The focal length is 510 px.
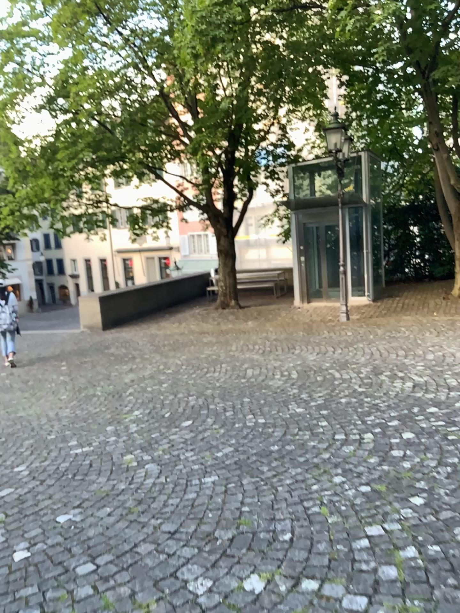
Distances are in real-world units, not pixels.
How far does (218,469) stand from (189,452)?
1.44 ft

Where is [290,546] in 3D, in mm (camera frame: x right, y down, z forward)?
(275, 1113, 2318)

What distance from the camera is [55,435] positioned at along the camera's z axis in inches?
177

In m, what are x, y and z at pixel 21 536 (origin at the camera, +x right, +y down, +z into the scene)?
(-1.11, 1.27, 2.74)

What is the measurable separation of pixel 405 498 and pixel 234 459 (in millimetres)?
1185

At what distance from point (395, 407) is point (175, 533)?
221 cm

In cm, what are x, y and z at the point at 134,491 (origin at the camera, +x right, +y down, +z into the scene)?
(-58, 118, 316)

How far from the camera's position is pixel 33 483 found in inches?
137

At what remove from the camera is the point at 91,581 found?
224cm

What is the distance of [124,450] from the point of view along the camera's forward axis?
3918mm

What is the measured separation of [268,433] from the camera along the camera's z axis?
3854 millimetres

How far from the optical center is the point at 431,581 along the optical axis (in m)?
1.98

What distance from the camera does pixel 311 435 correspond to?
3674 mm

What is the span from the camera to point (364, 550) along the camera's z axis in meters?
2.21

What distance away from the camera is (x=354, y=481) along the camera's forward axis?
2867 millimetres
